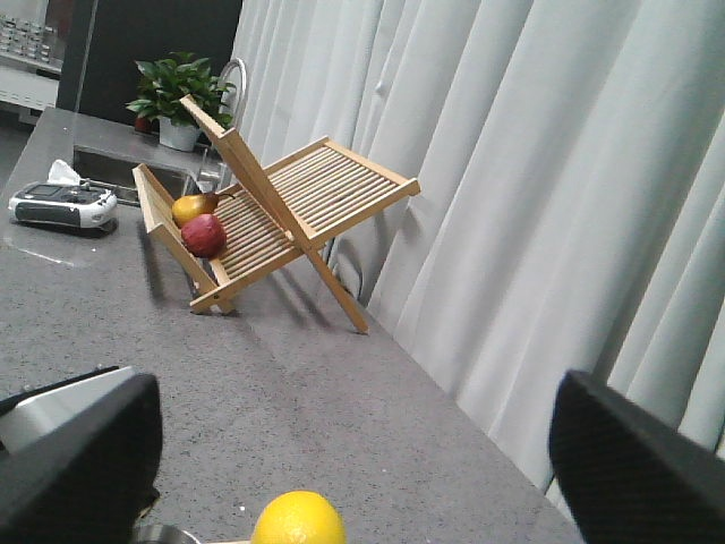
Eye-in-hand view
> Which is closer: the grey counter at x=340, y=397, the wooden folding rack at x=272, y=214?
I'd say the grey counter.
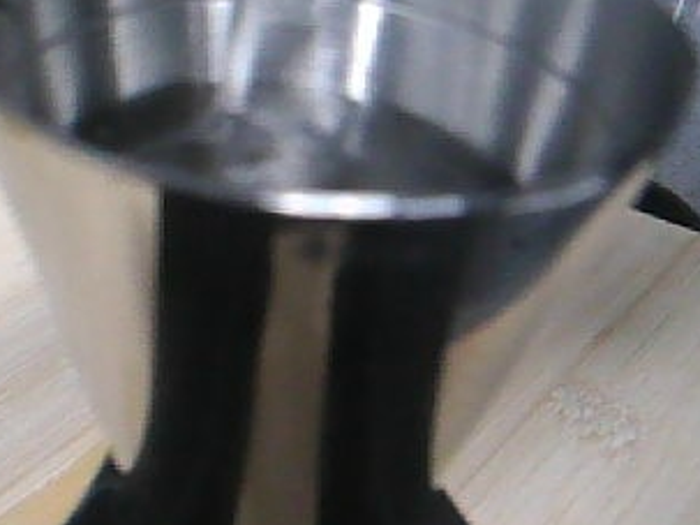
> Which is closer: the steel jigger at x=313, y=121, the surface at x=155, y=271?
I'd say the surface at x=155, y=271.
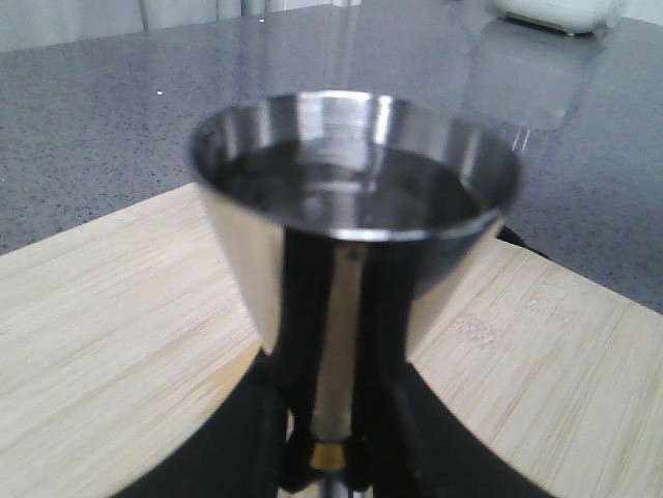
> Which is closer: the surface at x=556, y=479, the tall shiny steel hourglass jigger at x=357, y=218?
I'd say the tall shiny steel hourglass jigger at x=357, y=218.
